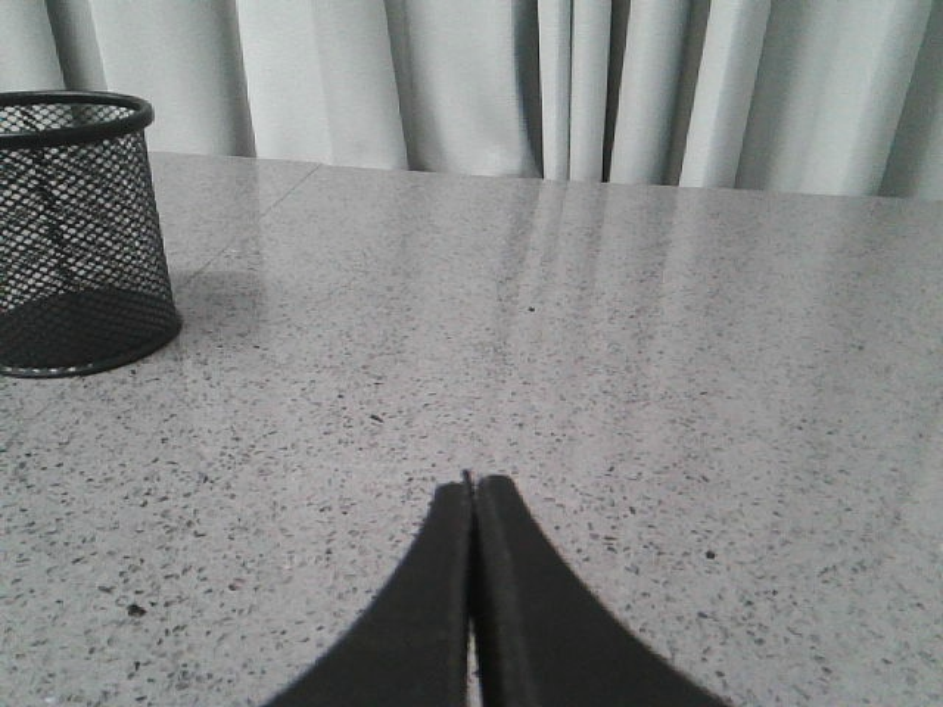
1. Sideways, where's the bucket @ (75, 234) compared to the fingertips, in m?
left 0.147
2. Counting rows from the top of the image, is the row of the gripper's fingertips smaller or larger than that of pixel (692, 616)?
smaller
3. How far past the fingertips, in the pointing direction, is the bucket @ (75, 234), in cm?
17.0
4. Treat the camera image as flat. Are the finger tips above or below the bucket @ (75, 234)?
below
